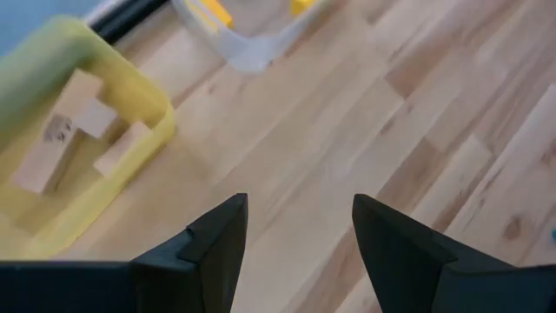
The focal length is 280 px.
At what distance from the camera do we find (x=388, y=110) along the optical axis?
1.088 feet

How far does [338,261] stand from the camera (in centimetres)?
29.5

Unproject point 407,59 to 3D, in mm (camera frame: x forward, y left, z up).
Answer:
(347, -158, 123)

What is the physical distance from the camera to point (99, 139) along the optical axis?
259 millimetres

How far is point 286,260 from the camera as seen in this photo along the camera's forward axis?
0.288 m

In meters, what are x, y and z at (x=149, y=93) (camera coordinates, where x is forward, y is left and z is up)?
(0.271, 0.126, 0.063)

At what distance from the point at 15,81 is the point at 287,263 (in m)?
0.297

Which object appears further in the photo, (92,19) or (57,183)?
(92,19)

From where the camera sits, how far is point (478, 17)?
37.3cm

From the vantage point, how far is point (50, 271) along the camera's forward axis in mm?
35

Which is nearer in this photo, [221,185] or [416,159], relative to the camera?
[221,185]

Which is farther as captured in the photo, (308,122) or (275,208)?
(308,122)

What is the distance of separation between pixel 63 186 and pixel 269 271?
0.217 metres

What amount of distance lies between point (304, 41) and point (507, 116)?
0.905 feet

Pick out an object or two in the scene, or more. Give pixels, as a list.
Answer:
- yellow tub (147, 96)

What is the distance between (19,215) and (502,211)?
1.685ft

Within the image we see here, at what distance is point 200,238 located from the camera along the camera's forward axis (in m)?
0.069

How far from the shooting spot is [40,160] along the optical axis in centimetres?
25.4
